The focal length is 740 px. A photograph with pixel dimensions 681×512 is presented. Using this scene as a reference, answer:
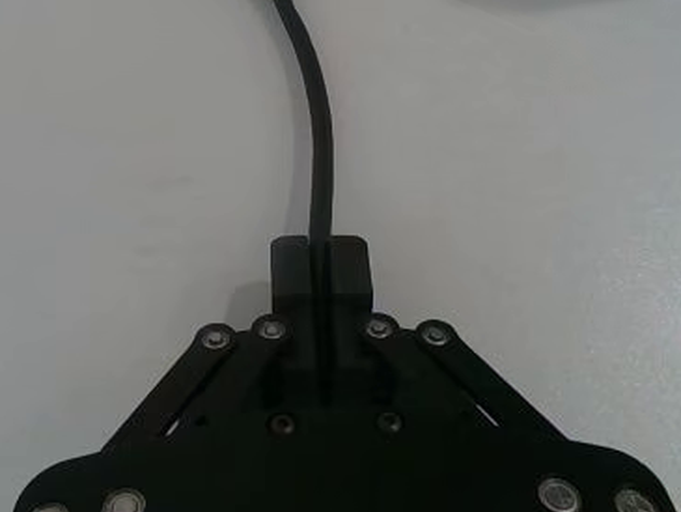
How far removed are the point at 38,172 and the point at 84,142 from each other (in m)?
0.01

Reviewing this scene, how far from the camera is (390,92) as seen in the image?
0.677 feet

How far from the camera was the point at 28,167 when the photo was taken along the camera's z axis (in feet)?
0.66

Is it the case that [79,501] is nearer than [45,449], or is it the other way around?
[79,501]

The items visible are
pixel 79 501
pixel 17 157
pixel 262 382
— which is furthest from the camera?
pixel 17 157

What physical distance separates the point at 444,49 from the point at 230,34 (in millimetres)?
63

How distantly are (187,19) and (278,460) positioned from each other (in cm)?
14.8

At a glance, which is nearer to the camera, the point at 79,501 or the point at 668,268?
the point at 79,501

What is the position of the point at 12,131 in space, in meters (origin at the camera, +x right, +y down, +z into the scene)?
(-0.095, -0.036, 0.205)

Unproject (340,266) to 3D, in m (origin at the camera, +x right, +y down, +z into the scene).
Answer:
(0.000, 0.002, 0.167)

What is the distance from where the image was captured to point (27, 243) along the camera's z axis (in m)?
0.20

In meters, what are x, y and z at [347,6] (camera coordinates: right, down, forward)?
(0.002, -0.074, 0.214)

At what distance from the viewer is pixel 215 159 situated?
0.20 meters

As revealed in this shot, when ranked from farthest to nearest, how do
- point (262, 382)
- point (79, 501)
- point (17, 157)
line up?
1. point (17, 157)
2. point (262, 382)
3. point (79, 501)

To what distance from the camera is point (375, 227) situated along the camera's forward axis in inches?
7.71

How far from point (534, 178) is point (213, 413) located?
0.354 feet

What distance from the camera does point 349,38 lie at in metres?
0.21

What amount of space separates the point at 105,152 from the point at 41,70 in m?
0.03

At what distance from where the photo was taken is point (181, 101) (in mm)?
208

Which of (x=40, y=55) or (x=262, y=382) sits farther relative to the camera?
(x=40, y=55)

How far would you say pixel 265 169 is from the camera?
202mm

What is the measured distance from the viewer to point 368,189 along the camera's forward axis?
0.653 feet

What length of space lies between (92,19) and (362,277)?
0.395 ft
